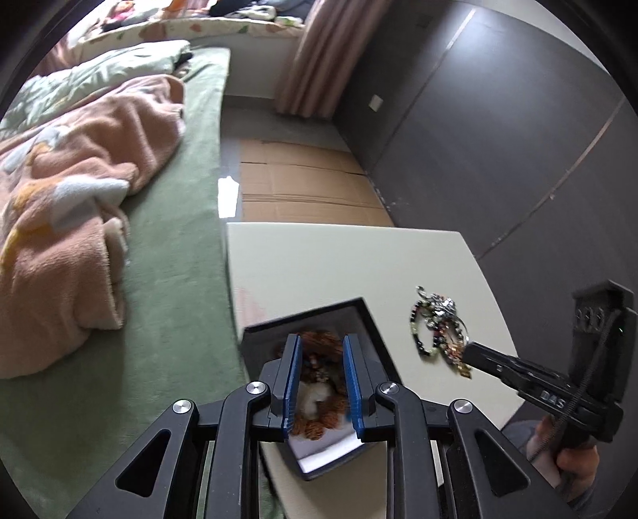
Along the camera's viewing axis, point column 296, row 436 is 7 inches out.
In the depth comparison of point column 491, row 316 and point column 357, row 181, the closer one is point column 491, row 316.
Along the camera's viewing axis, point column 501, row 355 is 6 inches out.
